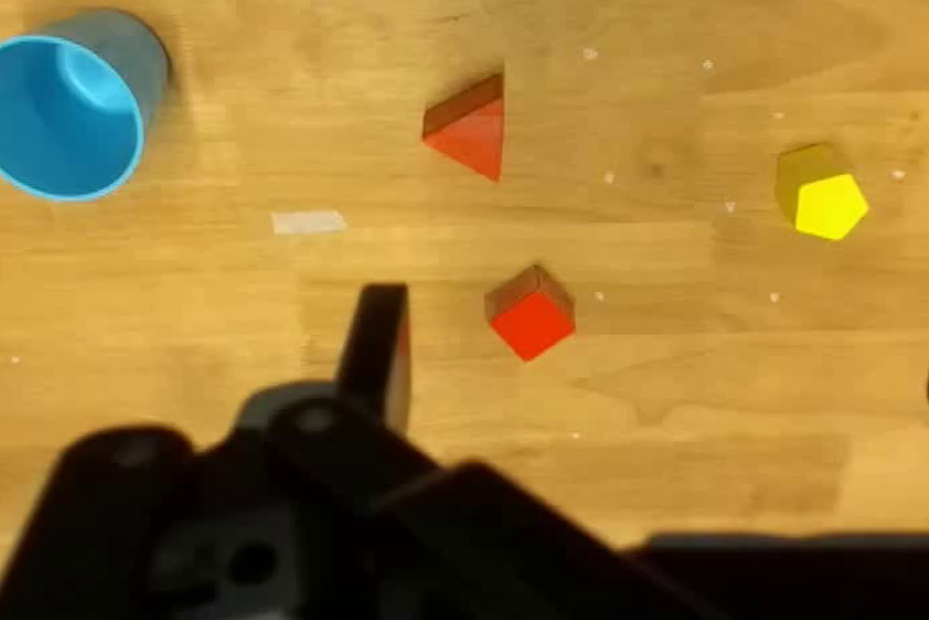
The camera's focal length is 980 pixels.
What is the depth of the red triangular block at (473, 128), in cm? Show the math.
Actual size ≈ 4.3 cm
Edge pixels: (423, 128), (503, 128)
Apparent size = 503 - 423 = 80 px
Distance from the camera = focal length * actual size / apparent size = 980 * 4.3 / 80 = 52.7 cm
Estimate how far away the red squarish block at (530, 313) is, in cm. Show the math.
Actual size ≈ 4.7 cm
Edge pixels: (498, 334), (564, 291)
Apparent size = sqrt((564 - 498)^2 + (334 - 291)^2) = 79 px
Distance from the camera = focal length * actual size / apparent size = 980 * 4.7 / 79 = 58.3 cm
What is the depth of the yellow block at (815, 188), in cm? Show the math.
Actual size ≈ 5.6 cm
Edge pixels: (794, 150), (843, 238)
Apparent size = sqrt((843 - 794)^2 + (238 - 150)^2) = 101 px
Distance from the camera = focal length * actual size / apparent size = 980 * 5.6 / 101 = 54.3 cm
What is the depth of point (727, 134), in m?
0.555
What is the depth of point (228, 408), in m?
0.641
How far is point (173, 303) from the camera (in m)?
0.603
